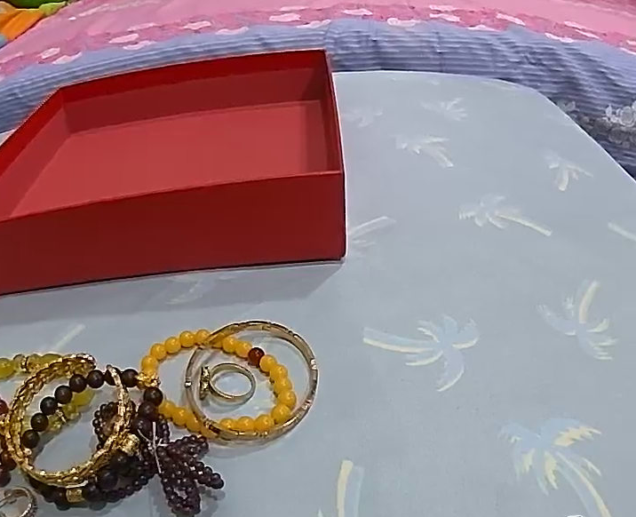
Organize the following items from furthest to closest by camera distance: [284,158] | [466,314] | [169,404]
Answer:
[284,158], [466,314], [169,404]

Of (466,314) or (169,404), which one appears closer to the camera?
(169,404)

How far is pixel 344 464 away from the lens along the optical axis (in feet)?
0.63

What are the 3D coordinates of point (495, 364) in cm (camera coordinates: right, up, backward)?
(7.7, -4.4, -22.7)

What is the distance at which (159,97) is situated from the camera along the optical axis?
1.520 feet

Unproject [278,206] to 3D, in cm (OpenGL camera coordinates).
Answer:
(-1.9, 2.5, -26.5)

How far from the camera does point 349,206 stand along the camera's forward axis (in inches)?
13.03

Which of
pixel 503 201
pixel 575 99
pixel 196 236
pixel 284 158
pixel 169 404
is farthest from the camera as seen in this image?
pixel 575 99

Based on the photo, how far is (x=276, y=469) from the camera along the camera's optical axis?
19.3 centimetres

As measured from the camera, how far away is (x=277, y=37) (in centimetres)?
56.6

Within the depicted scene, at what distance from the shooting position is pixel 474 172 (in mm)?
361

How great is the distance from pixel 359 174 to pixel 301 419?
0.641ft

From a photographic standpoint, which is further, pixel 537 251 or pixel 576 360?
pixel 537 251

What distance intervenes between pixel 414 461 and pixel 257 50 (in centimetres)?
48.9

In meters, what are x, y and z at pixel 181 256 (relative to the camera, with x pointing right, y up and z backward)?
(-0.070, 0.003, -0.281)

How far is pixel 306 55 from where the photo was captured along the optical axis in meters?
0.45

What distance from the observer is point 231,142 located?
41.5 cm

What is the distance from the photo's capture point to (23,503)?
18.3 centimetres

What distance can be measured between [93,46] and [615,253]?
0.61m

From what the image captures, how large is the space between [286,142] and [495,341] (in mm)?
234

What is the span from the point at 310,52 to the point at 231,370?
1.028ft

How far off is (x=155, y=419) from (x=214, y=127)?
0.30 metres

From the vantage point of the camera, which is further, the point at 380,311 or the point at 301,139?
the point at 301,139
